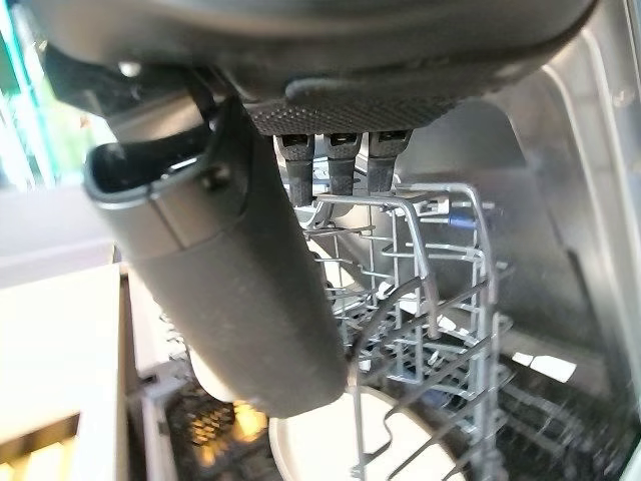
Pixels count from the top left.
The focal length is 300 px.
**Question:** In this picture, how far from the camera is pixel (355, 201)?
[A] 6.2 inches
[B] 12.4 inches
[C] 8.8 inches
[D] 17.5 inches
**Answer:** [A]

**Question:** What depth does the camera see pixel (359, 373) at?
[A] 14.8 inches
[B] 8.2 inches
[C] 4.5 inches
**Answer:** [C]

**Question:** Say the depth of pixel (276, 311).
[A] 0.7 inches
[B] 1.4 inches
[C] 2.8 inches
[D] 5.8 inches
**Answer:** [C]

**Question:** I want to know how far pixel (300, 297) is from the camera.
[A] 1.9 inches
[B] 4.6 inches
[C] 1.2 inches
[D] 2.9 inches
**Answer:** [D]

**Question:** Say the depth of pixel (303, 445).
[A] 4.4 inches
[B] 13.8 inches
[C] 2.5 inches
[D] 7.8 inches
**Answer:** [B]

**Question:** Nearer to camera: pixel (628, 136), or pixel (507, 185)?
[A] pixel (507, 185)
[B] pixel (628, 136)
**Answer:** [B]

